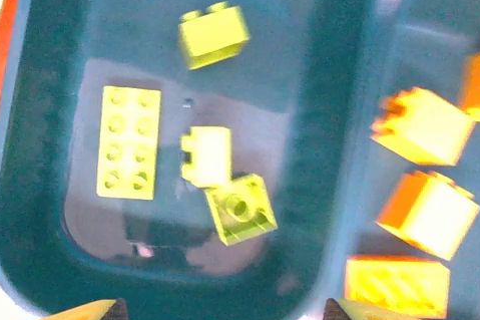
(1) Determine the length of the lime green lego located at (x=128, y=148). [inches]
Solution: Around 2.5 in
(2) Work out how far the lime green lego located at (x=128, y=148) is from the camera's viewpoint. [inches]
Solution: Around 8.9 in
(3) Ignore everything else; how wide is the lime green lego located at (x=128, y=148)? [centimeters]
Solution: Around 3.2 cm
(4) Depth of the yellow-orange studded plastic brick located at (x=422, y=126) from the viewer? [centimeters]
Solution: Around 23.1 cm
